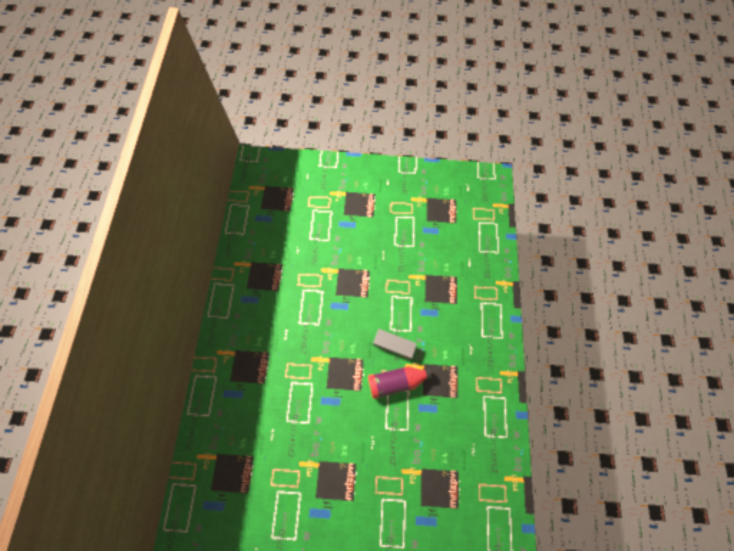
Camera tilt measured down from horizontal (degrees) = 72°
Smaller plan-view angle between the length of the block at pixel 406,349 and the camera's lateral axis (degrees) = 21°
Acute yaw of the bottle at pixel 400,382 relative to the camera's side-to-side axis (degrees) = 13°
